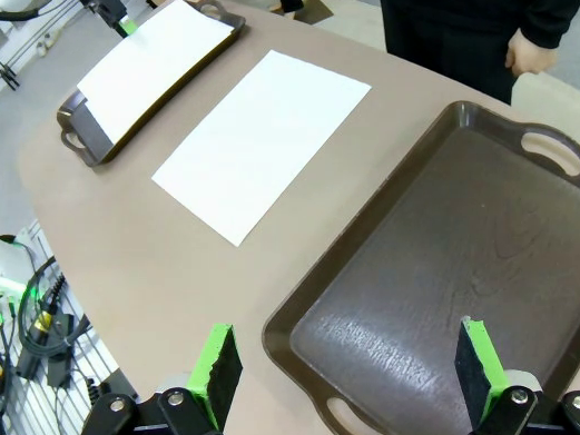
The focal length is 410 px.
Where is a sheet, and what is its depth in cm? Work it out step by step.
Pixel: (257, 139)
Edge pixels: (194, 213), (317, 66)
Apparent size = sqrt((317 - 194)^2 + (213 - 66)^2) = 192 px
Physical size: about 30.4 cm
Distance = focal length * physical size / apparent size = 410 * 30.4 / 192 = 64.9 cm
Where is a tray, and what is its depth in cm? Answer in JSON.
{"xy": [480, 228], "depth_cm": 42.6}
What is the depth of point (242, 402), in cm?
42.9
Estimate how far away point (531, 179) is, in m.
0.43
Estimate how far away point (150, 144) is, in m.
0.69
